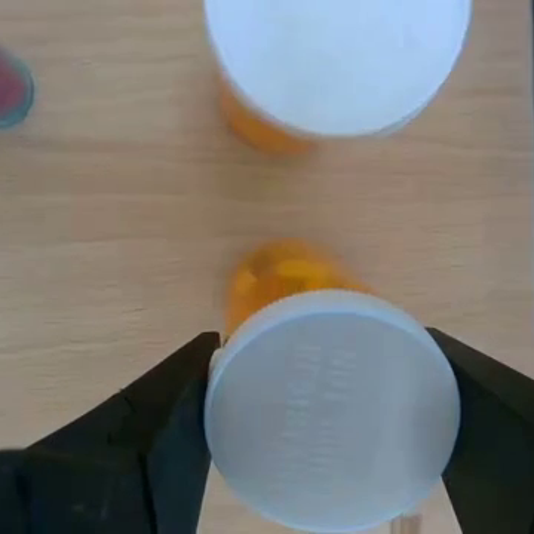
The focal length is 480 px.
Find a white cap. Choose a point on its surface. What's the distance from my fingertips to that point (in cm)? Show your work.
Where the fingertips would meet: pixel (313, 350), depth ~ 10.9 cm
White cap: pixel (331, 402), depth ~ 8.0 cm
Forward = object depth - fingertip depth = 8.0 - 10.9 = -2.9 cm
Right of the fingertips ~ 0.0 cm
Down from the fingertips ~ 0.4 cm
Total distance = sqrt(forward**2 + right**2 + down**2) = sqrt((-2.9)**2 + 0.0**2 + 0.4**2) = 2.9 cm
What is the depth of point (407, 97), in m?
0.080
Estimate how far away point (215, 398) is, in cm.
8.0
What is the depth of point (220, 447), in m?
0.081
